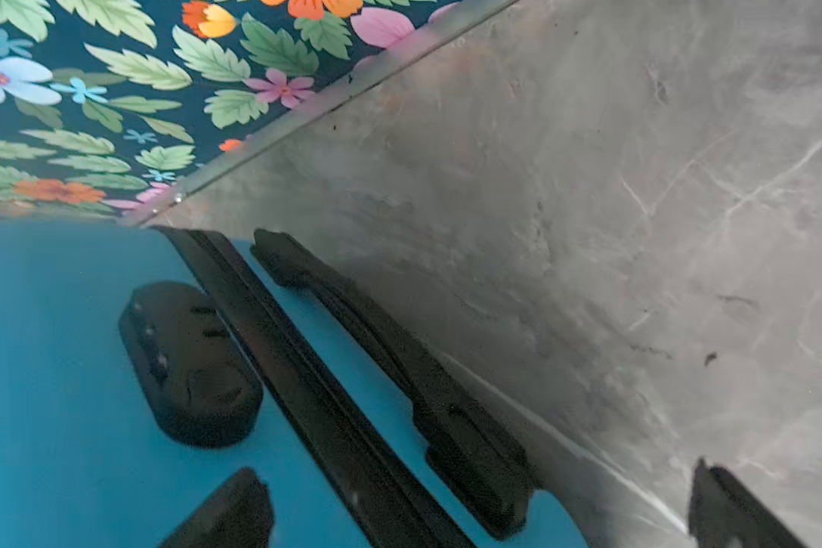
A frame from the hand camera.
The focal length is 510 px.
If the black lock were pushed to the right in the image, would it end up nearer the photo's centre? -> Yes
A list of the two items meant to run from right to left was accidentally written left to right. Which item heads that mistaken list, the black lock or the black carry handle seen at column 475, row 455? -> The black lock
